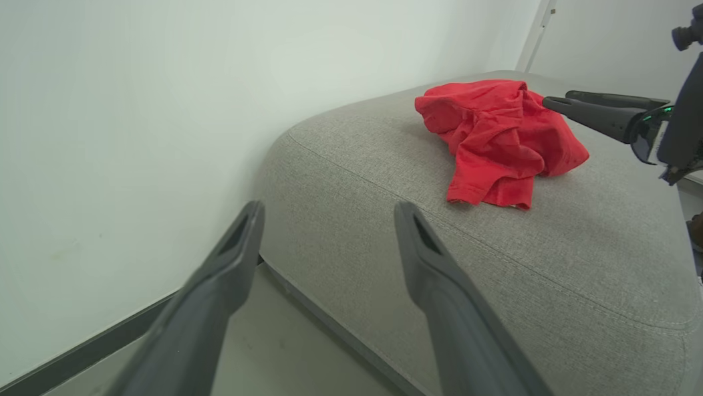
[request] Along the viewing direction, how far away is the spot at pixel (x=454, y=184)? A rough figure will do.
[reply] 35 cm
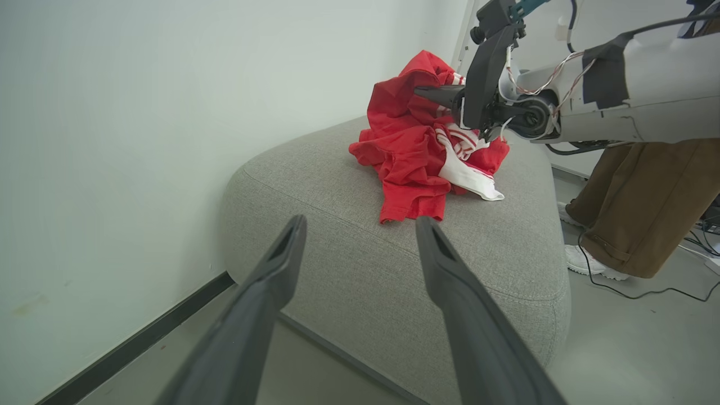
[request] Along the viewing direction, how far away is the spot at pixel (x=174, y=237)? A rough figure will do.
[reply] 46 cm
